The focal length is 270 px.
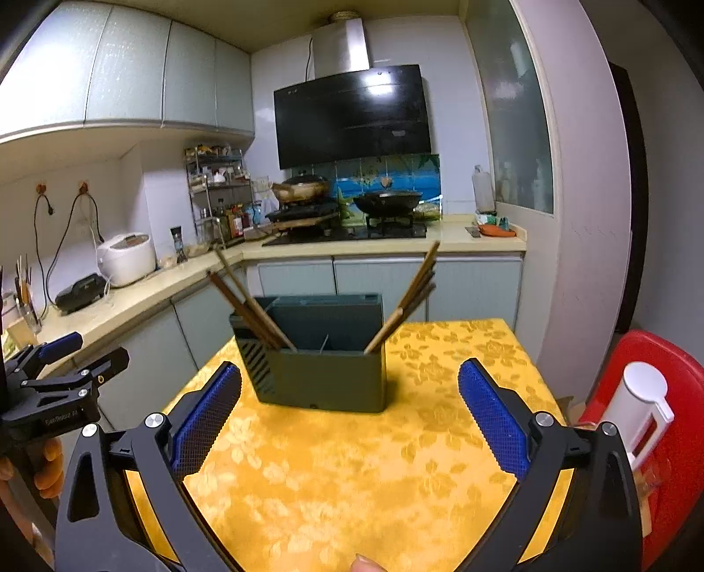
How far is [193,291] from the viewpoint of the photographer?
34.76 inches

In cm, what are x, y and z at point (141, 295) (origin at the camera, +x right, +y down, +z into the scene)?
(-69.0, 2.1, 70.8)

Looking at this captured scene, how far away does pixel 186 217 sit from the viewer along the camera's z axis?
1.231 metres

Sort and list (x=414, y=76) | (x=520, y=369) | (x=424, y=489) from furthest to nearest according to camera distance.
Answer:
(x=414, y=76)
(x=520, y=369)
(x=424, y=489)

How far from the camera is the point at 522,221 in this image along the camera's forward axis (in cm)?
85.1

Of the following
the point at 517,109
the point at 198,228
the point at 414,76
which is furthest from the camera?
the point at 198,228

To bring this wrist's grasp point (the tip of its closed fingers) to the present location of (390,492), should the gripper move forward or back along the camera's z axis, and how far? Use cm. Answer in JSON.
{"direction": "forward", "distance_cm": 11.0}

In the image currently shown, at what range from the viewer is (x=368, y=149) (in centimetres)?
125.3

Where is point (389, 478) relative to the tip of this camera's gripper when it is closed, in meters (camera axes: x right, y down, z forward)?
(0.045, 0.184, 0.128)

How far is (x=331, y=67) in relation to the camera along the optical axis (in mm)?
1123

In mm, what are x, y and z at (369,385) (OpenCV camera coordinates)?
(26, 127, 343)

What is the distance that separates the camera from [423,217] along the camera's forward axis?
1.417 metres

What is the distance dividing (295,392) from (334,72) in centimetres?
153.4

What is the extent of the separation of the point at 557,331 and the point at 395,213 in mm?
818

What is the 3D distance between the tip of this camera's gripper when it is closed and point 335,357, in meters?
0.211

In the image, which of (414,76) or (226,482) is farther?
(414,76)

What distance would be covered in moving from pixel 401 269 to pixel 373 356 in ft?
2.328

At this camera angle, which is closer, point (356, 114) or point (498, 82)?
point (498, 82)

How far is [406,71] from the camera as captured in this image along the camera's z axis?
1.031 m

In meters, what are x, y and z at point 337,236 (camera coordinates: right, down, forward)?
(-0.054, -0.231, 1.163)

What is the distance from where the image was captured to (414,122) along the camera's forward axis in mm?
1139

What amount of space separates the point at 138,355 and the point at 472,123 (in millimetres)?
1789

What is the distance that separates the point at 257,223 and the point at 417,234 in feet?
3.163

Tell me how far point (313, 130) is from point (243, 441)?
56.40 inches

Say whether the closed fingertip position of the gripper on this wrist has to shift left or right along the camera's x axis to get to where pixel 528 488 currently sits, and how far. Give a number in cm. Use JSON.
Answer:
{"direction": "right", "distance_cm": 4.1}

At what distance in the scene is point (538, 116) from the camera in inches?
21.15
